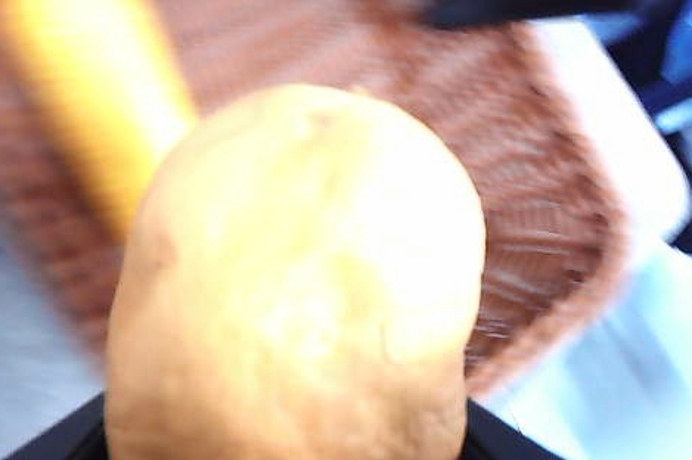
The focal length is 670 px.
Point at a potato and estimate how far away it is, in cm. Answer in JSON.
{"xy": [297, 301], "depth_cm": 9.2}
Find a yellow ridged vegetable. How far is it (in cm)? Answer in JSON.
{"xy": [77, 25], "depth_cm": 23.6}
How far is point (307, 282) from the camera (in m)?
0.092
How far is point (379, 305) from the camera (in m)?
0.093
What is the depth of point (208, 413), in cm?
9.7
